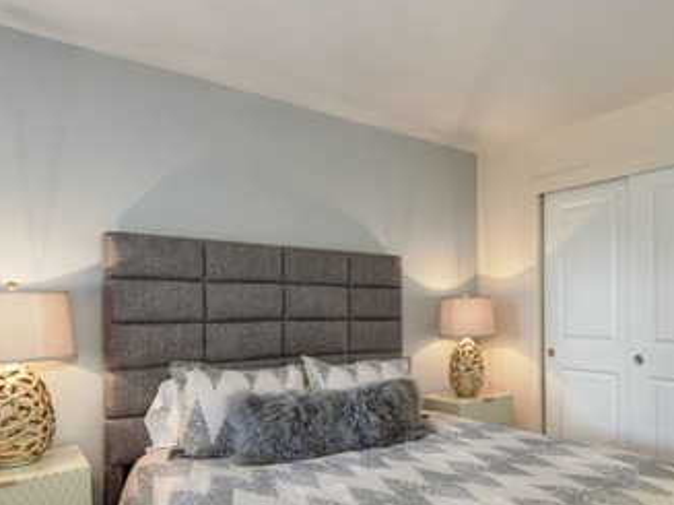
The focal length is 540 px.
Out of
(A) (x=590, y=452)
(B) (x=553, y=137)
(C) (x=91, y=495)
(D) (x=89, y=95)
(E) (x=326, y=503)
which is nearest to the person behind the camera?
(E) (x=326, y=503)

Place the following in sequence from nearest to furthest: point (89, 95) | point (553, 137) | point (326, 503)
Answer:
point (326, 503), point (89, 95), point (553, 137)

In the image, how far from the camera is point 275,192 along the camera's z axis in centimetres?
339

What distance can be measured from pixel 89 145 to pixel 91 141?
0.07 ft

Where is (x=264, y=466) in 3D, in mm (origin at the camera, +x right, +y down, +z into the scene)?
(-264, 860, 2230)

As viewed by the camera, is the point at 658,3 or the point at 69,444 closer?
the point at 658,3

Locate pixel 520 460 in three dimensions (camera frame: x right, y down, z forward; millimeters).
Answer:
(747, 850, 2045)

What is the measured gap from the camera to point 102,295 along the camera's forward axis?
2914mm

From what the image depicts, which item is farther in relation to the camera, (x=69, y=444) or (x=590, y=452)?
(x=69, y=444)

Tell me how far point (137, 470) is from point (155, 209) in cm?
128

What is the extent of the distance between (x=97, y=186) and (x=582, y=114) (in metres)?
2.72

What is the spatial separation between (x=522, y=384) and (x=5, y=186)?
3130mm

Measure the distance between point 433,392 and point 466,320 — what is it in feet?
1.99

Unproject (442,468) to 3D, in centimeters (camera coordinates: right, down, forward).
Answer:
(42, 85, 203)

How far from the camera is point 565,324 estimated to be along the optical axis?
348 cm

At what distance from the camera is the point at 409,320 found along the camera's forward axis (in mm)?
3770

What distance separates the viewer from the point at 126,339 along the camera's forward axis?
2789mm

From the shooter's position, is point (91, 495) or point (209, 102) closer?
point (91, 495)

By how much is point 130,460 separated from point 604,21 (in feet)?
9.55

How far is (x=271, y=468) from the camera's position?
7.19 ft

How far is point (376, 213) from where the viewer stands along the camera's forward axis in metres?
3.72

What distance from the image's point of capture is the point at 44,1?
2.64 m

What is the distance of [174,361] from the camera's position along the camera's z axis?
2.86 meters
